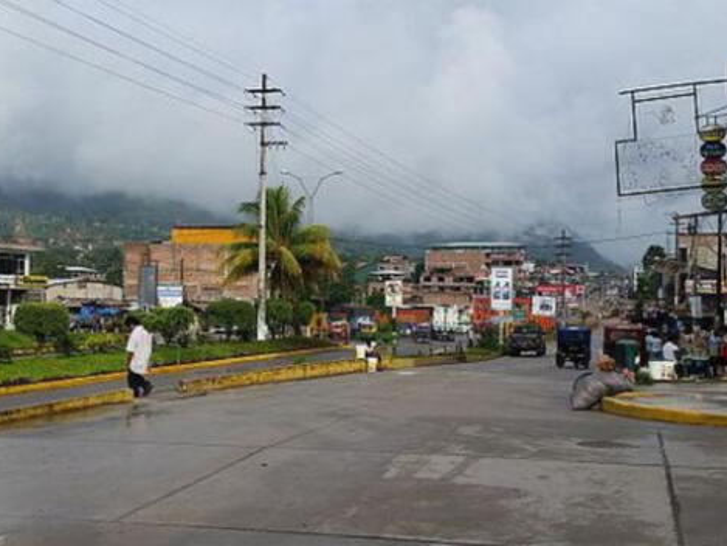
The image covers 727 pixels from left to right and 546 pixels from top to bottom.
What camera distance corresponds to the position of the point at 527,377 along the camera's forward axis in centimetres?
2944

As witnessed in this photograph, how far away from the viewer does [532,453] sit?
11.7m

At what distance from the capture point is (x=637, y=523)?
8.07 meters

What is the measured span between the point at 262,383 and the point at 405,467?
49.5 ft

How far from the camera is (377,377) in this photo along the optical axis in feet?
92.4

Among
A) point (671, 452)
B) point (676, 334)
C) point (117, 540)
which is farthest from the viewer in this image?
point (676, 334)

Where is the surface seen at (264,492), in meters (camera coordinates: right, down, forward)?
(-0.90, 1.98, 9.31)

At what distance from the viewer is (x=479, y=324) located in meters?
78.2

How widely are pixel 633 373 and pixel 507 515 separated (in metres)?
14.9

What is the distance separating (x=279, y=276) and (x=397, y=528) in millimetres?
47746

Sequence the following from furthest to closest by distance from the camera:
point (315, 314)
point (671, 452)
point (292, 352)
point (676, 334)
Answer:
point (315, 314)
point (292, 352)
point (676, 334)
point (671, 452)

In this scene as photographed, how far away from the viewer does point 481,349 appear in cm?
5628

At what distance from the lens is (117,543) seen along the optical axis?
290 inches

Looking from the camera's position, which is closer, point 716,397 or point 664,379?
point 716,397

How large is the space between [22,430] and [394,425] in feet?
17.2

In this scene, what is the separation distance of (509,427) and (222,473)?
17.2ft

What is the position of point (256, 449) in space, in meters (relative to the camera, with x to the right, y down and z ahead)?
(-1.25, 2.05, 12.01)

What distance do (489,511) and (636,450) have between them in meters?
4.02

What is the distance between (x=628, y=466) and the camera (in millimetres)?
10788

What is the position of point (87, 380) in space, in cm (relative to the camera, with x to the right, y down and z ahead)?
(-692, 270, 2562)

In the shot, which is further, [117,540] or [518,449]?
[518,449]

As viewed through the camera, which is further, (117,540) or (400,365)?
(400,365)

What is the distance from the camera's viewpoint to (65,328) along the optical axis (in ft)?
94.4
